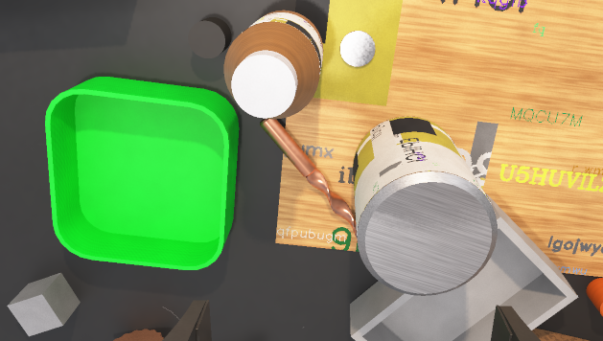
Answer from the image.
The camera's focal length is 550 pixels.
Relative to the camera, the cap at (209, 37) sits at a depth of 34 cm.
Of the tray at (142, 171) and the bottle at (275, 65), the more distant from the viewpoint is the tray.
From where the picture was taken, the coin at (358, 48) is about 35 cm away.
